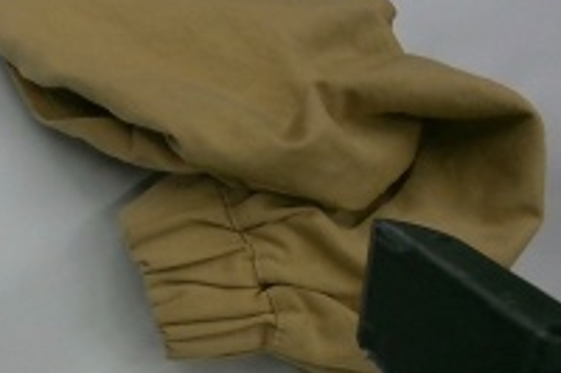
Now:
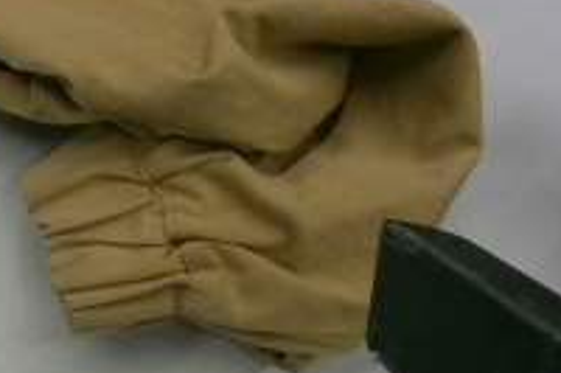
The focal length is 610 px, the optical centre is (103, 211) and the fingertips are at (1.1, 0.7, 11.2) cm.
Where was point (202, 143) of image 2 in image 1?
[289, 198]
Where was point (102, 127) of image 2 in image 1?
[198, 176]
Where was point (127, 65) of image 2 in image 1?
[229, 128]
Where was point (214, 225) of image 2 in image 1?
[299, 273]
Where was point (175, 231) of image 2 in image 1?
[264, 276]
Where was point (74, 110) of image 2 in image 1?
[174, 161]
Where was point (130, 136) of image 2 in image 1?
[222, 185]
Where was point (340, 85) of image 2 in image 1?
[413, 148]
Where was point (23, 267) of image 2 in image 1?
[115, 294]
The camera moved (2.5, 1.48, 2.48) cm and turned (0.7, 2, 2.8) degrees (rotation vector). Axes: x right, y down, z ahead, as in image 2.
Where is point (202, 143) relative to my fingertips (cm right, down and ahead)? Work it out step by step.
Same point in image 1: (289, 198)
Lens distortion: small
Without the rotation = (289, 198) rotated by (-0.7, -2, -2.8) degrees = (265, 197)
Shift in x = 265 - 202 = 63 px
Pixels from centre = 265 - 103 = 162 px
Depth = (focal length * move right - pixels from centre * move ahead) / shift = (610 * 2.5 - 162 * 2.48) / 63 = (1525 - 401.76) / 63 = 1123.24 / 63 = 17.8 cm
Right of the camera = (x - centre x) * depth / focal length = (202 - 103) * 17.8 / 610 = 2.9 cm
Down from the camera = (y - centre y) * depth / focal length = (143 - 211) * 17.8 / 610 = -2.0 cm
From the fingertips = (right, down, depth) - fingertips = (2.9, -2.0, 17.8) - (1.1, 0.7, 11.2) = (1.8, -2.7, 6.6) cm
Is that point where the fingertips would close? no
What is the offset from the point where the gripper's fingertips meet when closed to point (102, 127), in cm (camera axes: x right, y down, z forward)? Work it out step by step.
Same point in image 1: (198, 176)
Lens distortion: small
Without the rotation = (198, 176) rotated by (-0.7, -2, -2.8) degrees = (175, 180)
Shift in x = 175 - 102 = 73 px
Pixels from centre = 175 - 103 = 72 px
Depth = (focal length * move right - pixels from centre * move ahead) / shift = (610 * 2.5 - 72 * 2.48) / 73 = (1525 - 178.56) / 73 = 1346.44 / 73 = 18.4 cm
Right of the camera = (x - centre x) * depth / focal length = (102 - 103) * 18.4 / 610 = 0.0 cm
Down from the camera = (y - centre y) * depth / focal length = (127 - 211) * 18.4 / 610 = -2.5 cm
From the fingertips = (right, down, depth) - fingertips = (0.0, -2.5, 18.4) - (1.1, 0.7, 11.2) = (-1.1, -3.2, 7.2) cm
Is that point where the fingertips would close? no
